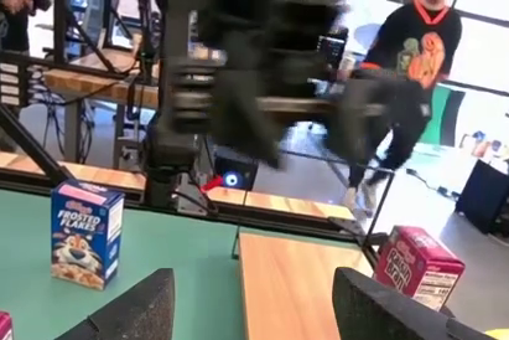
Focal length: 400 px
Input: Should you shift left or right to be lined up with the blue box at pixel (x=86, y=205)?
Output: left
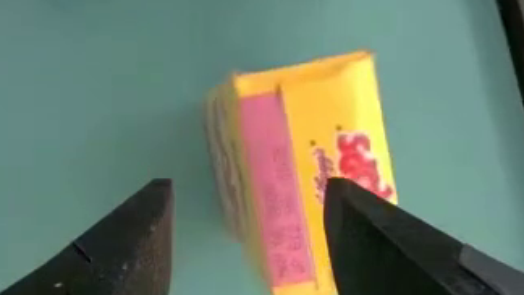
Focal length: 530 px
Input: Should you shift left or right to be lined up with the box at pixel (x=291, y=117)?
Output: right
